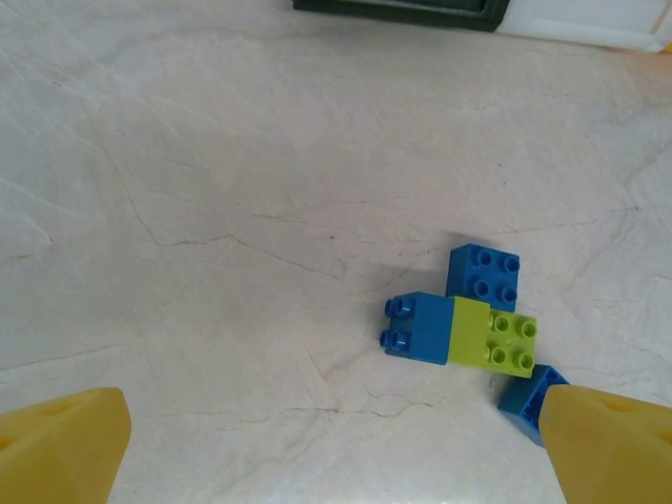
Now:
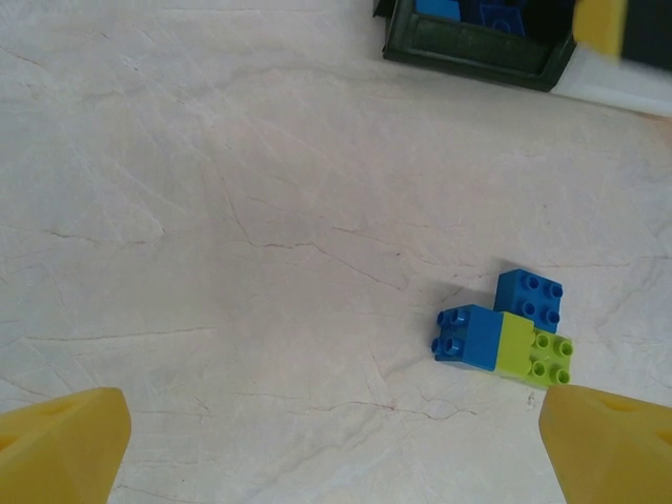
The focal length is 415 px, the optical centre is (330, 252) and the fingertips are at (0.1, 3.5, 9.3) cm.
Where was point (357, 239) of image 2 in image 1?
[282, 225]
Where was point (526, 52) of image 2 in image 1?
out of view
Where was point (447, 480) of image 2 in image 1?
[403, 481]
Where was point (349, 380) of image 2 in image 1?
[285, 385]
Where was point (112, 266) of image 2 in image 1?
out of view
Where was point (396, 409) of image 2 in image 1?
[341, 411]
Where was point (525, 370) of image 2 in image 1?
[482, 359]
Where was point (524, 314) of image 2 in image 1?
[477, 295]
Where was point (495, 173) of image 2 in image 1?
[441, 132]
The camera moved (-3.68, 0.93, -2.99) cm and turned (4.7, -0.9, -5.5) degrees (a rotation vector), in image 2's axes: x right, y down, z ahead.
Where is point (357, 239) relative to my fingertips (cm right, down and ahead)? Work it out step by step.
Match in image 1: (282, 225)
Lens distortion: small
Without the rotation = (282, 225) rotated by (-4.7, 0.9, 5.5) degrees = (290, 255)
Disparity in x = 290 - 357 = -67 px
Pixels from centre = 290 - 330 = -40 px
Depth = (focal length * move right - pixels from centre * move ahead) / disparity = (415 * (-3.68) - (-40) * (-2.99)) / (-67) = (-1527.2 - 119.6) / (-67) = -1646.8 / (-67) = 24.6 cm
Right of the camera = (x - centre x) * depth / focal length = (357 - 330) * 24.6 / 415 = 1.6 cm
Down from the camera = (y - centre y) * depth / focal length = (239 - 252) * 24.6 / 415 = -0.8 cm
From the fingertips = (right, down, depth) - fingertips = (1.6, -0.8, 24.6) - (0.1, 3.5, 9.3) = (1.5, -4.3, 15.3) cm
Between the fingers? no
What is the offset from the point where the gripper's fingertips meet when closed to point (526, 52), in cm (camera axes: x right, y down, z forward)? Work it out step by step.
Match in image 1: out of view, so can't triangulate
Depth by eye ≈ 25.9 cm
Right of the camera ≈ 12.4 cm
Down from the camera ≈ -12.7 cm
From the fingertips = (right, down, depth) - fingertips = (12.4, -12.7, 25.9) - (0.1, 3.5, 9.3) = (12.3, -16.2, 16.6) cm
Between the fingers? no
